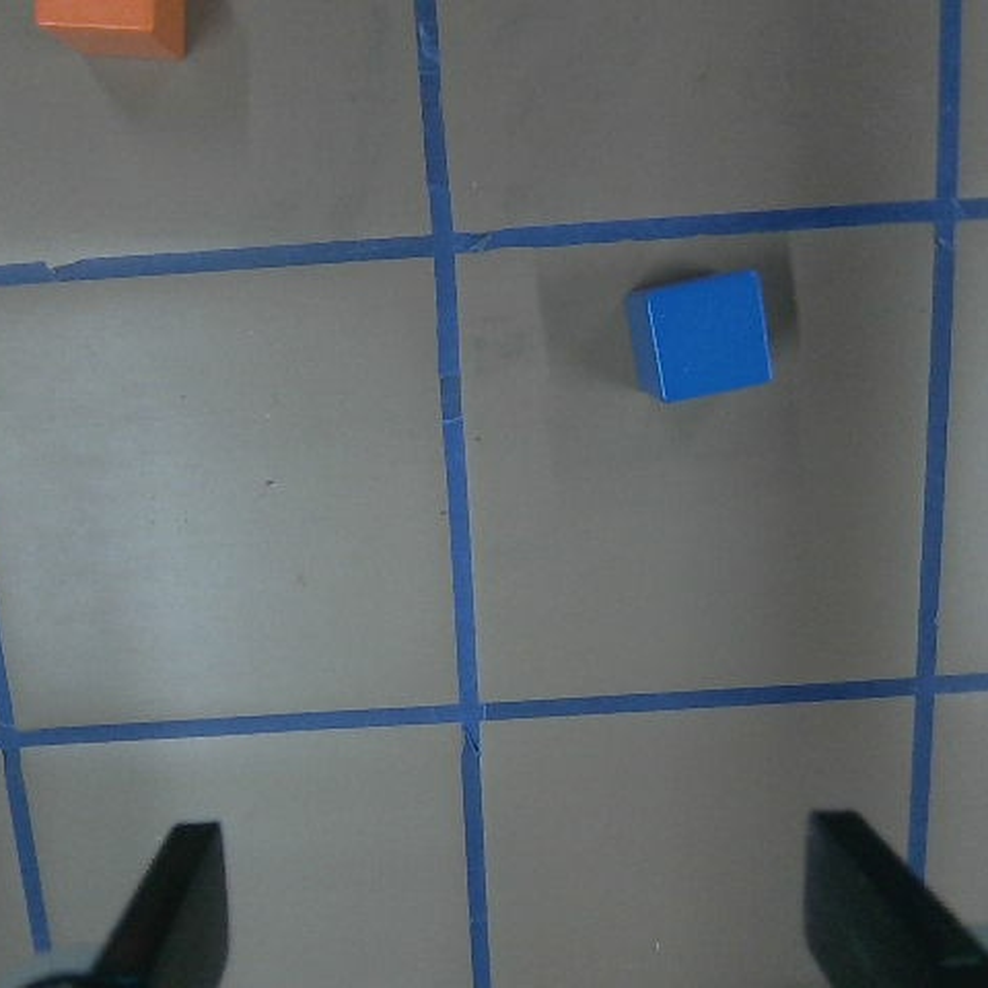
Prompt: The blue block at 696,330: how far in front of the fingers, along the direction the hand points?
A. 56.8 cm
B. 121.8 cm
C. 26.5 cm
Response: C.

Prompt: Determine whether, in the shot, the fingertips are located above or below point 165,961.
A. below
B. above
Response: B.

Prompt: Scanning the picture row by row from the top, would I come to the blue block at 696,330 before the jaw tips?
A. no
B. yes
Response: B.

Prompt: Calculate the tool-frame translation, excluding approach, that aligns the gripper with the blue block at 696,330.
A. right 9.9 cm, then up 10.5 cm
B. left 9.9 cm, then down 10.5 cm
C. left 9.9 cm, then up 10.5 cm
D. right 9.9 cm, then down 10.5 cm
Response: A.

